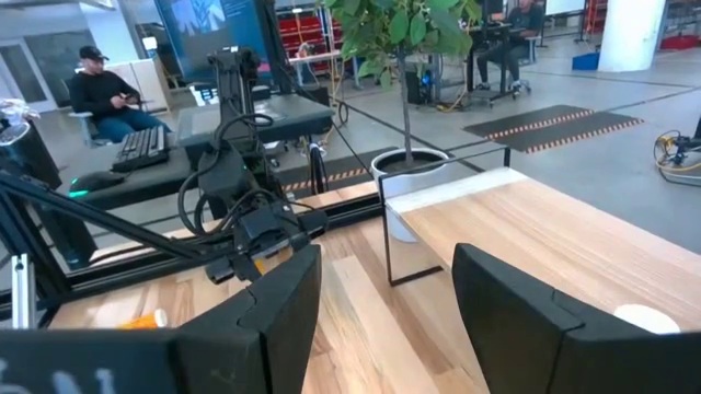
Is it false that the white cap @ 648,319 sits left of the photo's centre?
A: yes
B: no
A
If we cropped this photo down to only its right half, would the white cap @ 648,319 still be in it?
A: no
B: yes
B
